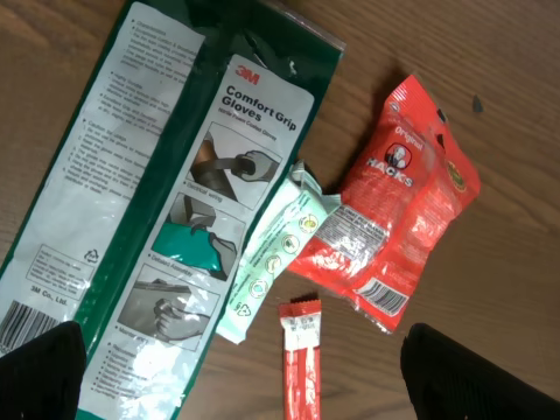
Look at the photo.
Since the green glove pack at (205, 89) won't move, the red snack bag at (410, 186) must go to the left in the image to meet it.
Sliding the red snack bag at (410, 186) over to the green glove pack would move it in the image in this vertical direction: up.
